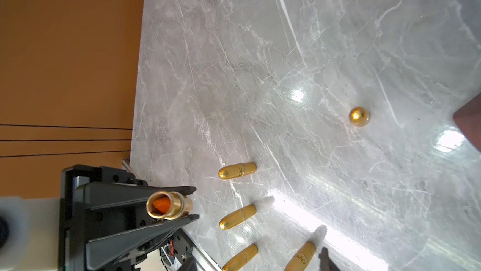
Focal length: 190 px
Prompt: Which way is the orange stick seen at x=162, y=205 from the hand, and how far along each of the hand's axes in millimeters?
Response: 66 mm left, then 7 mm up, then 36 mm forward.

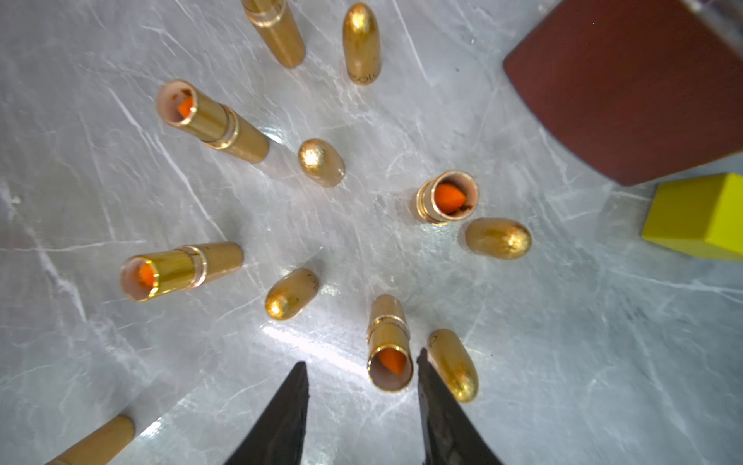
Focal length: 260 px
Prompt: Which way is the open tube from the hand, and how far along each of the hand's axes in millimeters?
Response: 9 mm right, then 11 mm up, then 5 mm forward.

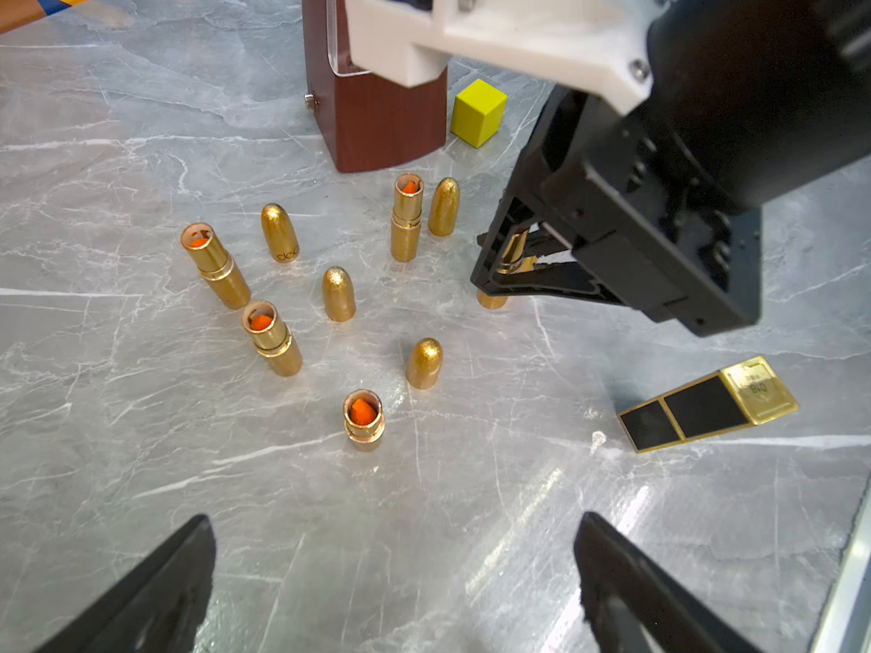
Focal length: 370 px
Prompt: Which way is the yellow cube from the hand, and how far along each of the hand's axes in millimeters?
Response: 61 mm right, then 95 mm up, then 255 mm forward.

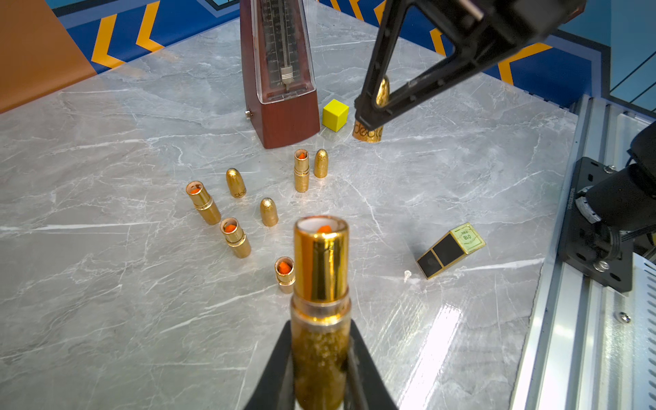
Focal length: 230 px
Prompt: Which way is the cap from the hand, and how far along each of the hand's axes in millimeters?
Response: 33 mm right, then 55 mm up, then 97 mm forward.

